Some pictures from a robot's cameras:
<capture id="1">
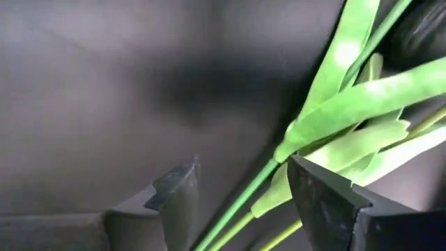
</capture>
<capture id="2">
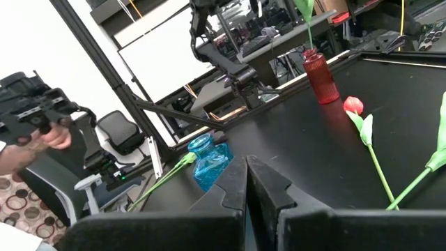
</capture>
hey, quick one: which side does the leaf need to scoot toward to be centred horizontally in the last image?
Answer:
left
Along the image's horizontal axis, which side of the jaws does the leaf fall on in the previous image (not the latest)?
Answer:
right
